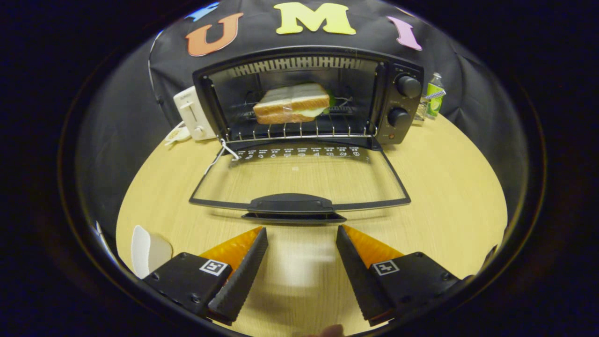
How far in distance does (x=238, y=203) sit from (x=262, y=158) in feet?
0.346

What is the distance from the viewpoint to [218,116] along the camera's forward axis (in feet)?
0.682

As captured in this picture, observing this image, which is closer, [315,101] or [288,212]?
[288,212]

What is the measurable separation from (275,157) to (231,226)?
14.3 centimetres

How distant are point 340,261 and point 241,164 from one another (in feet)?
0.703

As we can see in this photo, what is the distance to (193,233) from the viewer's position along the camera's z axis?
0.470 ft

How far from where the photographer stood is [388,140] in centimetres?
22.9

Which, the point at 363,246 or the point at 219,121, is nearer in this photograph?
the point at 363,246

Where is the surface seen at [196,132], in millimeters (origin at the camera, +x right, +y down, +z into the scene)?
(-257, -106, 281)

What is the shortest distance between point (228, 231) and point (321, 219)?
0.375 ft

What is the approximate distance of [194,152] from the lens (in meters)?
0.274

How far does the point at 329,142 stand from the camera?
8.93 inches

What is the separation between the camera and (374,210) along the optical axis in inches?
6.70

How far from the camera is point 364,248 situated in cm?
9.8

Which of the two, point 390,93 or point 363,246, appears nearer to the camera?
point 363,246

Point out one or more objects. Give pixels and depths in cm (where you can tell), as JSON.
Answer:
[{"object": "wrapped sandwich", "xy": [291, 104], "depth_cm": 19.3}, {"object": "black toaster oven", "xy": [398, 100], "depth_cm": 16.8}, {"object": "wire rack", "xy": [299, 130]}, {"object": "white toaster", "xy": [193, 112], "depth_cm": 23.9}, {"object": "table", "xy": [444, 187]}, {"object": "white plate", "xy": [147, 250]}]

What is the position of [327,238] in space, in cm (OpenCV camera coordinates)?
(2.5, 8.4, 14.6)

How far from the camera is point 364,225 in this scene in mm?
155
